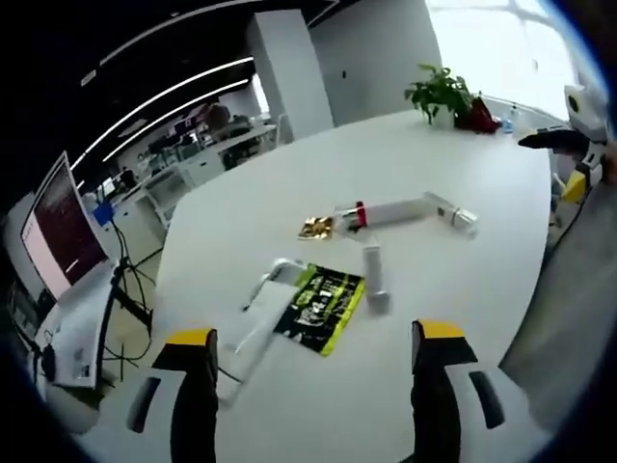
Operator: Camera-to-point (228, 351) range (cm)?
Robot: 23.2 cm
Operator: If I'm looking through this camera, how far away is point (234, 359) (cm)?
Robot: 22.0 cm
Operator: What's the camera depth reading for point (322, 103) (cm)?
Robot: 265.1 cm
